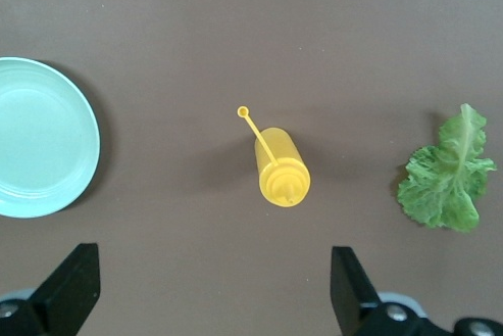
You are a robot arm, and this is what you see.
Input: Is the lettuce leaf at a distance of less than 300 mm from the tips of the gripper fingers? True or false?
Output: false
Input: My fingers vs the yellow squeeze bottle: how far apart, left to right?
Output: 48 mm to the right
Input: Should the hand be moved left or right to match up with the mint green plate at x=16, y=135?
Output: left
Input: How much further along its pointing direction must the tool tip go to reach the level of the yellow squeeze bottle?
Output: 188 mm
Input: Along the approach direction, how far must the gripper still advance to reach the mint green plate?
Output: 333 mm
